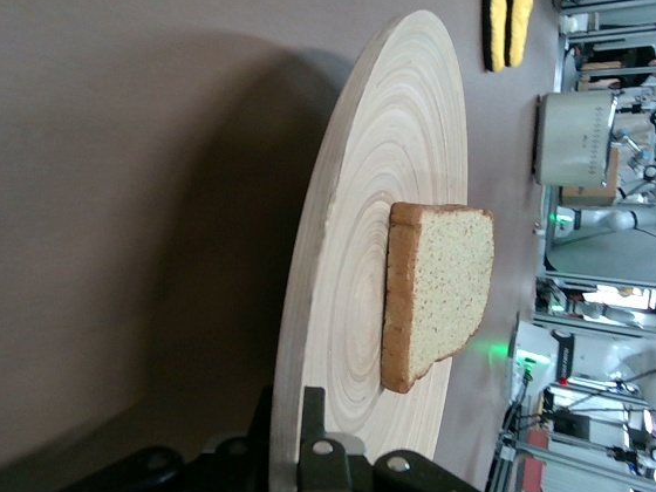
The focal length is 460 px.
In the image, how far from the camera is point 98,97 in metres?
0.120

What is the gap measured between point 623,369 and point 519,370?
24.3 centimetres

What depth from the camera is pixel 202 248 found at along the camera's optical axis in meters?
0.162

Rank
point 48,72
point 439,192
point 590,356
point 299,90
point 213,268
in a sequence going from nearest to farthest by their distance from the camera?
1. point 48,72
2. point 213,268
3. point 299,90
4. point 439,192
5. point 590,356

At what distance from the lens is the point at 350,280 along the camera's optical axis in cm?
22.6

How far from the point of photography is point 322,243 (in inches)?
4.92

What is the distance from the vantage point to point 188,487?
102 mm

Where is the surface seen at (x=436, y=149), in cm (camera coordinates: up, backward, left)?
(6.1, -28.6, -6.8)

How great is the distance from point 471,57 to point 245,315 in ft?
1.435

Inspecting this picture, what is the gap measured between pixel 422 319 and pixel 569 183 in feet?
3.712

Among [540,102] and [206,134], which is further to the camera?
[540,102]

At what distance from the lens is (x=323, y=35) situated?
22.0cm

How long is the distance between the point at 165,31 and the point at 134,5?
0.012 m

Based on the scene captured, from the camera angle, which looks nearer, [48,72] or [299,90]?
[48,72]

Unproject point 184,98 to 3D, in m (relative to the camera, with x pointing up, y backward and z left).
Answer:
(0.048, -0.147, 0.047)

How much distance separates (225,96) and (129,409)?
111 millimetres

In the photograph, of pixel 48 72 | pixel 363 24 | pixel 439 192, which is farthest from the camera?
pixel 439 192

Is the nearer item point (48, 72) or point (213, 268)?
point (48, 72)

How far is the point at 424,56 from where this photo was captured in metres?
0.221

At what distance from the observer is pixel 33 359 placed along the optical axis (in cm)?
11.1

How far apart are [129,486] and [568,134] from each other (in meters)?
1.292

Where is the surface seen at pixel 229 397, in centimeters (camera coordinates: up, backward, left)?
(-6.2, -18.5, 4.1)

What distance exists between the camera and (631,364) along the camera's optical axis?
1127mm
